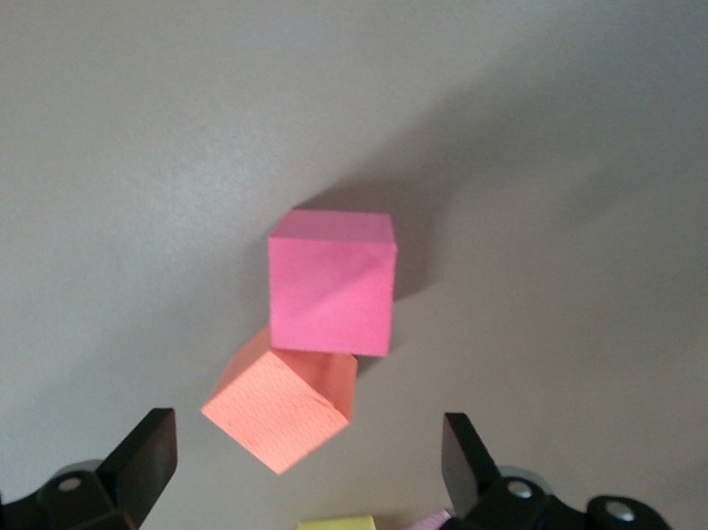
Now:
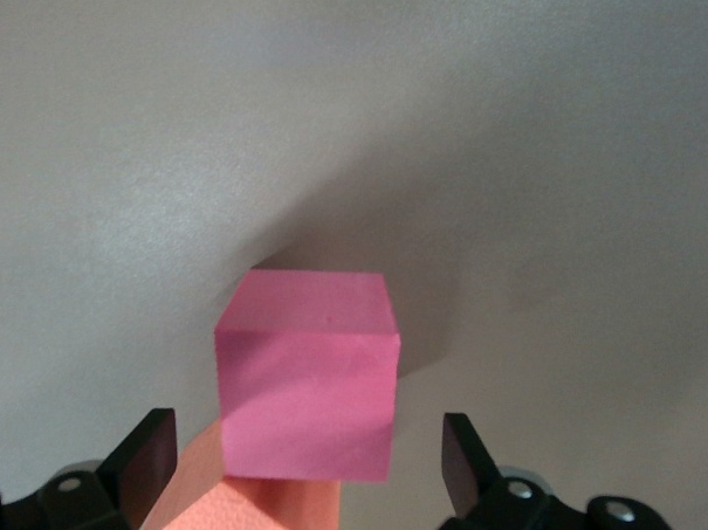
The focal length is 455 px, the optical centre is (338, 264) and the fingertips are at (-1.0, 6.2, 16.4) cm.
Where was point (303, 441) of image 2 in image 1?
[327, 322]
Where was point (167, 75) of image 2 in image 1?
[235, 63]
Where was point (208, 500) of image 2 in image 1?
[260, 365]
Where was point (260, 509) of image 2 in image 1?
[295, 373]
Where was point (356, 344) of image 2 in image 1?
[366, 250]
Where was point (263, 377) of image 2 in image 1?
[301, 273]
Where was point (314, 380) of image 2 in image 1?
[336, 276]
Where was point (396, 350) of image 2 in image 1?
[393, 254]
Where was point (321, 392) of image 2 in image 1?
[341, 285]
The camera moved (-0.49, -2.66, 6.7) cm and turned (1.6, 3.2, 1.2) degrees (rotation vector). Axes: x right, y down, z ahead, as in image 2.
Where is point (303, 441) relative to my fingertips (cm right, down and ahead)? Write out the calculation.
Match in image 1: (327, 322)
Lens distortion: small
Without the rotation = (327, 322) rotated by (-1.6, -3.2, -1.2) degrees = (303, 336)
Shift in y = 336 - 441 = -105 px
Pixels from centre = 336 - 264 = 72 px
Depth = (focal length * move down - pixels from centre * move ahead) / shift = (455 * (-2.66) - 72 * 6.7) / (-105) = (-1210.3 - 482.4) / (-105) = -1692.7 / (-105) = 16.1 cm
Right of the camera = (x - centre x) * depth / focal length = (303 - 338) * 16.1 / 455 = -1.2 cm
Down from the camera = (y - centre y) * depth / focal length = (441 - 264) * 16.1 / 455 = 6.3 cm
Offset = (right, down, depth) - fingertips = (-1.2, 6.3, 16.1) - (-1.0, 6.2, 16.4) = (-0.2, 0.1, -0.3) cm
Between the fingers? yes
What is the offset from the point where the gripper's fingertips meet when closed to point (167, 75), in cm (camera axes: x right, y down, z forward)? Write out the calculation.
Match in image 1: (235, 63)
Lens distortion: small
Without the rotation = (235, 63) rotated by (-1.6, -3.2, -1.2) degrees = (205, 78)
Shift in x = 205 - 167 = 38 px
Pixels from centre = 205 - 338 = -133 px
Depth = (focal length * move right - pixels from centre * move ahead) / shift = (455 * (-0.49) - (-133) * 6.7) / 38 = (-222.95 - (-891.1)) / 38 = 668.15 / 38 = 17.6 cm
Right of the camera = (x - centre x) * depth / focal length = (167 - 338) * 17.6 / 455 = -6.6 cm
Down from the camera = (y - centre y) * depth / focal length = (75 - 264) * 17.6 / 455 = -7.3 cm
Offset = (right, down, depth) - fingertips = (-6.6, -7.3, 17.6) - (-1.0, 6.2, 16.4) = (-5.6, -13.5, 1.2) cm
Between the fingers? no
